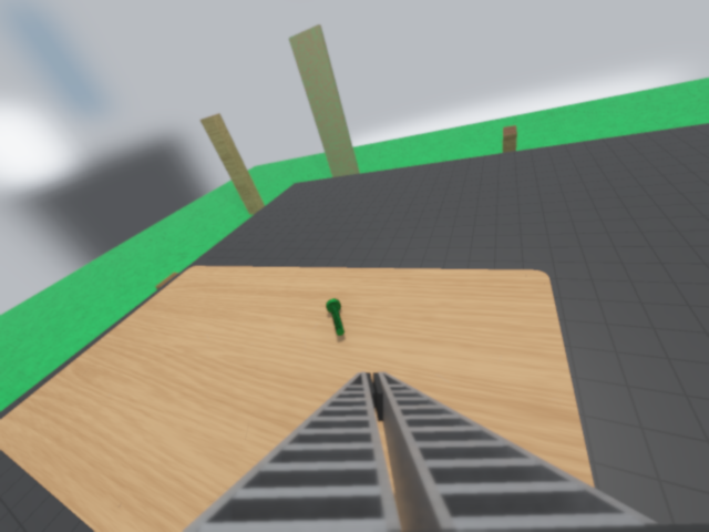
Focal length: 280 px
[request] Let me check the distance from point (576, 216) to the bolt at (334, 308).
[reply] 0.274 m.
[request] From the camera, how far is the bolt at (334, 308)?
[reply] 0.267 m.
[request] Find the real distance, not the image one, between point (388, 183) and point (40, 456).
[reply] 0.541 m.
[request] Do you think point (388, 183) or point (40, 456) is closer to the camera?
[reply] Point (40, 456).
